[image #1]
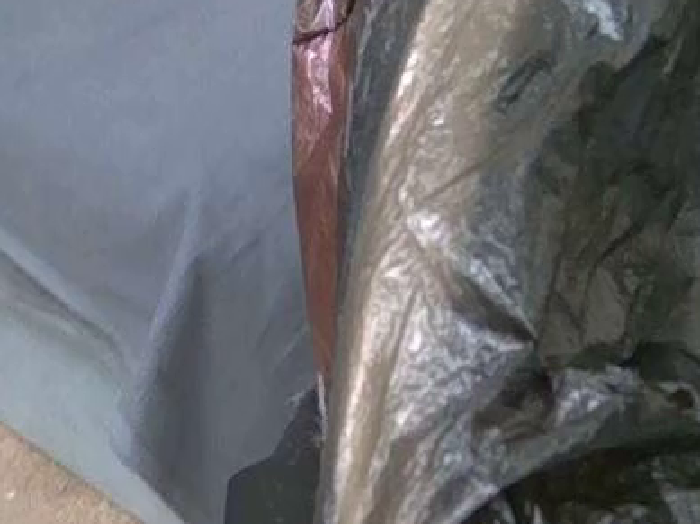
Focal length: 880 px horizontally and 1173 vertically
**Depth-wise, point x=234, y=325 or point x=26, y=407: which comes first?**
point x=234, y=325

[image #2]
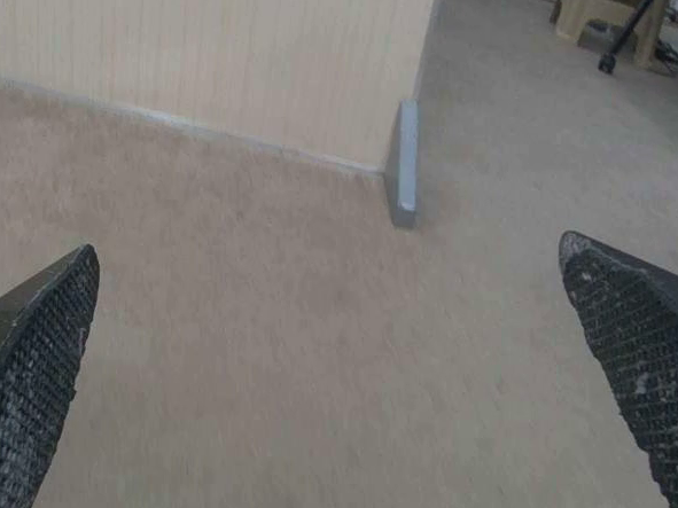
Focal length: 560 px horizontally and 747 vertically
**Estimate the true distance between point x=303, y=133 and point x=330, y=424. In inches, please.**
20.3 in

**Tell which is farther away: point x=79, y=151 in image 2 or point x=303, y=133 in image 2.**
point x=303, y=133 in image 2

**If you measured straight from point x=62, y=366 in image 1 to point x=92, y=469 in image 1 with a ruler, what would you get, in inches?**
4.6 in

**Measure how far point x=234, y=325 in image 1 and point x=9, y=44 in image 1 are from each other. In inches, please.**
8.4 in

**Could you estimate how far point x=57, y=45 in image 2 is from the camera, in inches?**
36.3 in

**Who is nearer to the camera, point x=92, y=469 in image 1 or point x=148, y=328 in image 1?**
point x=148, y=328 in image 1

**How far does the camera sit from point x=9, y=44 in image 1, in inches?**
21.1 in

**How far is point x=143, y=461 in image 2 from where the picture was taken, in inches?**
19.6 in

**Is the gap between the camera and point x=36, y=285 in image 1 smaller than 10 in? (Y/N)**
N

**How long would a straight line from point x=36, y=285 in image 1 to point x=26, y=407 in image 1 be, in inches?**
7.7 in

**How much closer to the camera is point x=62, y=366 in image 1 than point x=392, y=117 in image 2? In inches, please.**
16.4 in

